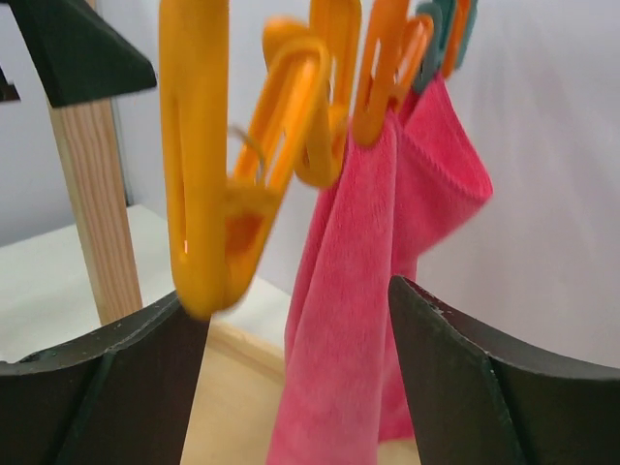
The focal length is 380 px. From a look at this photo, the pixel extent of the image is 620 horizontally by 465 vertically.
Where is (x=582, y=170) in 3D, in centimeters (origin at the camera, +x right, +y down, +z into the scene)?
(25.3, -6.0, 34.8)

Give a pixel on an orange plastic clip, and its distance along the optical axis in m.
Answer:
(208, 194), 0.067 m

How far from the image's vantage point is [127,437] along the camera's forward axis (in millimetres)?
80

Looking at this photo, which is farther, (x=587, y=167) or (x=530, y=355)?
(x=587, y=167)

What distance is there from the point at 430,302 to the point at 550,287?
1.190ft

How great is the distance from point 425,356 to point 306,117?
74 millimetres

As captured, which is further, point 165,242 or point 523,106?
point 165,242

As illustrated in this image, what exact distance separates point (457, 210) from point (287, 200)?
0.43 m

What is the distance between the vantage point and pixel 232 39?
56.7cm

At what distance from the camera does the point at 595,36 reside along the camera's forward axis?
1.024 ft

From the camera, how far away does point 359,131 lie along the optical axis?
0.527 ft

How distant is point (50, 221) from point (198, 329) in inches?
35.71

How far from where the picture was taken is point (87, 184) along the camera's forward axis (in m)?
0.34

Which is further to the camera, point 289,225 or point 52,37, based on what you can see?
point 289,225

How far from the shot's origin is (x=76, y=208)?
0.35 metres

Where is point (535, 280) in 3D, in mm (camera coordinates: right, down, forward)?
(245, 49, 410)

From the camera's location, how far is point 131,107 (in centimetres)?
81.2

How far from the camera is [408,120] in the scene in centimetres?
24.2
